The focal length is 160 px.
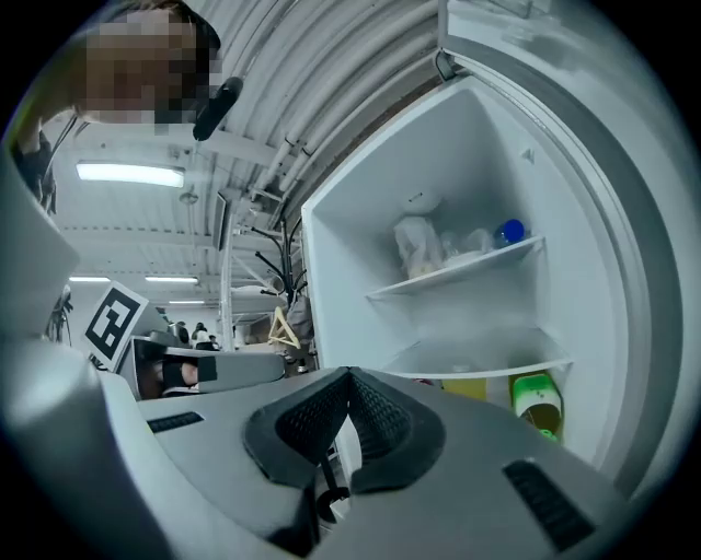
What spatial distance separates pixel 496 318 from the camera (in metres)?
0.416

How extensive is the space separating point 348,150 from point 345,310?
142.6 centimetres

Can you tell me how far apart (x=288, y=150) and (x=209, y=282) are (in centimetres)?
386.4

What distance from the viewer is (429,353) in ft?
1.846

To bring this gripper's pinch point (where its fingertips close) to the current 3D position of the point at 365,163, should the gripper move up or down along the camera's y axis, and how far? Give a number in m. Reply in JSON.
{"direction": "up", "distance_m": 0.288}

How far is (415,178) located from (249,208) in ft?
6.602

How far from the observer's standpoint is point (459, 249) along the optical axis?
33.7 centimetres

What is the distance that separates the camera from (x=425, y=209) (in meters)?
0.416

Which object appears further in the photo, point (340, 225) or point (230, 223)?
point (230, 223)

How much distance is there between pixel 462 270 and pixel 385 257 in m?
0.274

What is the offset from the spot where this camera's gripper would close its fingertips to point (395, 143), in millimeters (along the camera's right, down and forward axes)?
(92, -306, 138)

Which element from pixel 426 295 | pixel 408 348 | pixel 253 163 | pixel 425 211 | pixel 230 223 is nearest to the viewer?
pixel 425 211

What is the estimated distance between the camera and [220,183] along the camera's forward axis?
1.564m

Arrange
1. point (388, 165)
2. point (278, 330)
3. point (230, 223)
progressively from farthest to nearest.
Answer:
point (230, 223), point (278, 330), point (388, 165)

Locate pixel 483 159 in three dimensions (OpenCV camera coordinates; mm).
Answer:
(299, -276, 257)

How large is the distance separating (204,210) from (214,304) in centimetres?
248.1

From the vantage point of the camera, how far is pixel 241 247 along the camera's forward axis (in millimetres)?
1185

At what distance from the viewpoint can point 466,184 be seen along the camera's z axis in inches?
13.45

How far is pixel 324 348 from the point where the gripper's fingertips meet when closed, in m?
0.245

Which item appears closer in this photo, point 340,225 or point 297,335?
point 340,225

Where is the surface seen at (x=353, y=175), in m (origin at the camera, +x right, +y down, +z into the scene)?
(0.008, -0.224, 0.312)

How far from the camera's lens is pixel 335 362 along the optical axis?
13.10 inches

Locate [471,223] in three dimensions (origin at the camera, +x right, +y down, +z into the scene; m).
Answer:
(0.429, -0.207, 0.489)

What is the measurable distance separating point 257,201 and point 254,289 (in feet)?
4.004

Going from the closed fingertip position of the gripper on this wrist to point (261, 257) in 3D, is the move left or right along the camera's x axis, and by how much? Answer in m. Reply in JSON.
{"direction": "left", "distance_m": 0.360}

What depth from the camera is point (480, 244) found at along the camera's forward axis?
1.003ft
